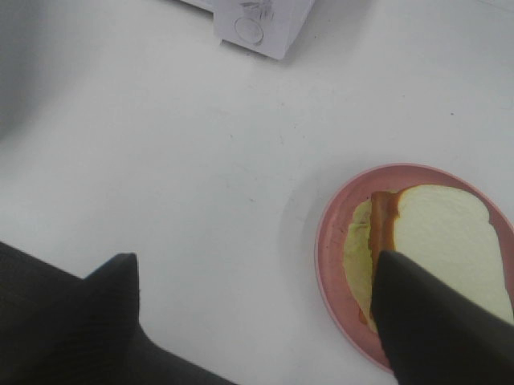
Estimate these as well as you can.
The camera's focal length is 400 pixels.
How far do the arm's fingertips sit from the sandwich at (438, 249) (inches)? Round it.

The sandwich at (438, 249) is 12 inches away.

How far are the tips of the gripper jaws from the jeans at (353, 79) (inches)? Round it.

I don't see the jeans anywhere in the frame.

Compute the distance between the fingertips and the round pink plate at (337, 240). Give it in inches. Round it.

Close to 12 inches.

